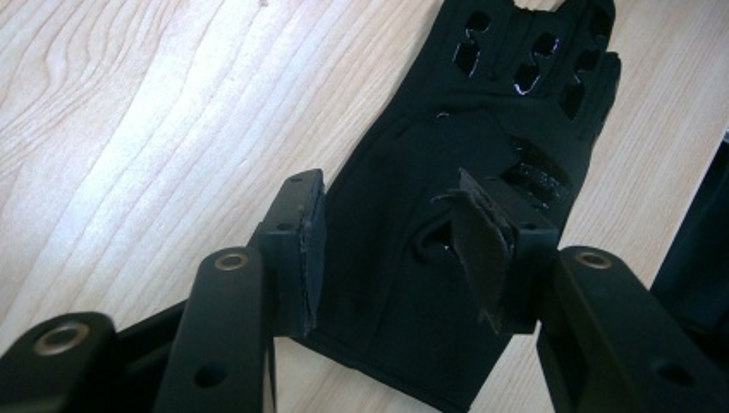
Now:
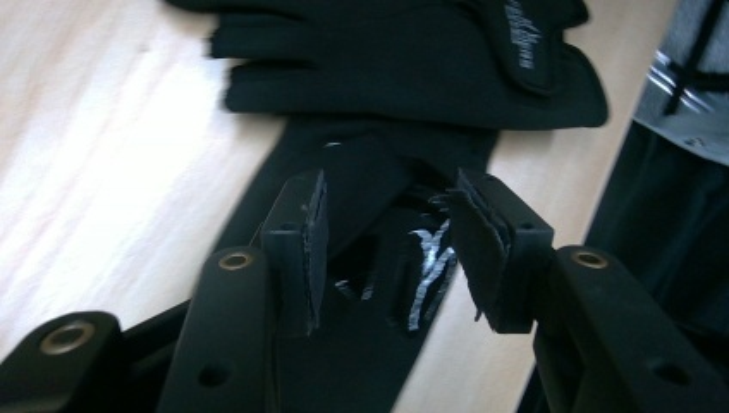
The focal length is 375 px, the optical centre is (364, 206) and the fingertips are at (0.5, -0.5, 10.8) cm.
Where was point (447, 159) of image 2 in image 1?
[556, 142]
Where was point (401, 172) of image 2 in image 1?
[507, 150]
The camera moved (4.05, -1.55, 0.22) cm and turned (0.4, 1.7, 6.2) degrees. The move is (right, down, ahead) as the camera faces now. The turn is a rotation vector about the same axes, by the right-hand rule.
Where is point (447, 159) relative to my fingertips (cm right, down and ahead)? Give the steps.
Match in image 1: (556, 142)
Lens distortion: small
Without the rotation = (556, 142) rotated by (-0.4, -1.7, -6.2) degrees = (534, 126)
Disparity in x = 534 − 447 = 87 px
Pixels from centre = 534 − 364 = 170 px
Depth = (focal length × move right − pixels from centre × move ahead) ÷ disparity = (375 × 4.05 − 170 × 0.22) ÷ 87 = (1518.75 − 37.4) ÷ 87 = 1481.35 ÷ 87 = 17.0 cm
Right of the camera = (x − centre x) × depth ÷ focal length = (447 − 364) × 17.0 ÷ 375 = 3.8 cm
Down from the camera = (y − centre y) × depth ÷ focal length = (159 − 206) × 17.0 ÷ 375 = -2.1 cm
Offset = (right, down, depth) − fingertips = (3.8, -2.1, 17.0) − (0.5, -0.5, 10.8) = (3.3, -1.6, 6.2) cm
Between the fingers? no
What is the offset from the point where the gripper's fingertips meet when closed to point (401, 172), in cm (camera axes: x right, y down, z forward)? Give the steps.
Match in image 1: (507, 150)
Lens distortion: small
Without the rotation = (507, 150) rotated by (-0.4, -1.7, -6.2) degrees = (488, 139)
Disparity in x = 488 − 401 = 87 px
Pixels from centre = 488 − 364 = 124 px
Depth = (focal length × move right − pixels from centre × move ahead) ÷ disparity = (375 × 4.05 − 124 × 0.22) ÷ 87 = (1518.75 − 27.28) ÷ 87 = 1491.47 ÷ 87 = 17.1 cm
Right of the camera = (x − centre x) × depth ÷ focal length = (401 − 364) × 17.1 ÷ 375 = 1.7 cm
Down from the camera = (y − centre y) × depth ÷ focal length = (172 − 206) × 17.1 ÷ 375 = -1.6 cm
Offset = (right, down, depth) − fingertips = (1.7, -1.6, 17.1) − (0.5, -0.5, 10.8) = (1.2, -1.1, 6.3) cm
Between the fingers? no
